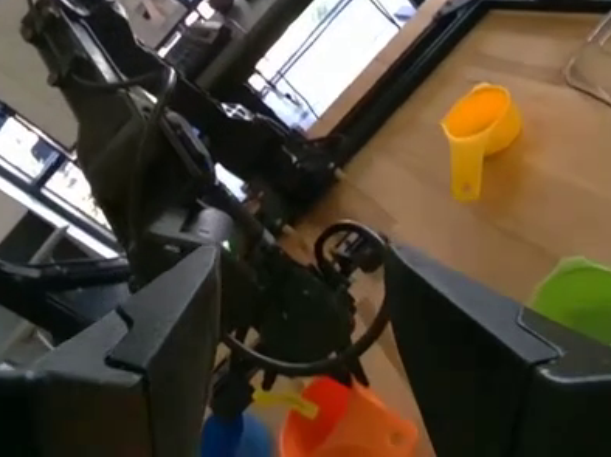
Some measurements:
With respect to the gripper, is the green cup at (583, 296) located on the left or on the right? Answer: Right
